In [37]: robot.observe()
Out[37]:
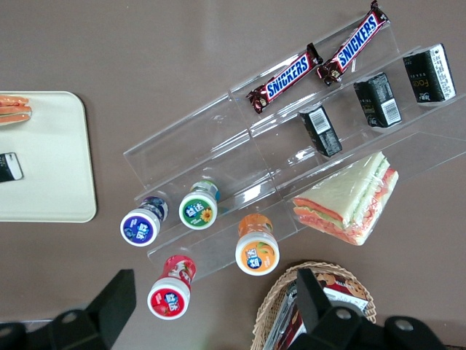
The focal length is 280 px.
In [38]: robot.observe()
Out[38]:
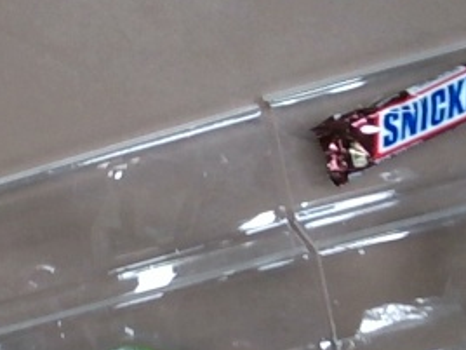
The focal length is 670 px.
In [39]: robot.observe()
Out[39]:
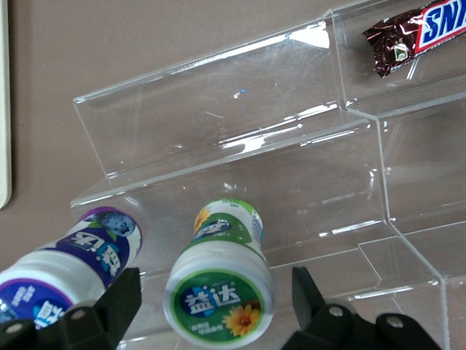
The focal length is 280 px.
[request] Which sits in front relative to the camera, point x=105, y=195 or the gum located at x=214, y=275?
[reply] The gum located at x=214, y=275 is the nearer one.
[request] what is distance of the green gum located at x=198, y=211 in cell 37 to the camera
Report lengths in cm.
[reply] I'd say 40.5 centimeters.
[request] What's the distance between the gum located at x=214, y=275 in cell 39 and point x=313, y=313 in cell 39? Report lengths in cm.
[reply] approx 4.7 centimeters
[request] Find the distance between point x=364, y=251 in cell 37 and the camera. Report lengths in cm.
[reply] 59.4 centimeters or so.
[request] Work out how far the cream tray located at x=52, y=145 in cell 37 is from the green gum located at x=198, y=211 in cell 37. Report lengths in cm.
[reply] approx 37.0 centimeters
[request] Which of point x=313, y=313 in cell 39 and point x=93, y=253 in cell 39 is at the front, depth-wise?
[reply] Should be point x=313, y=313 in cell 39.
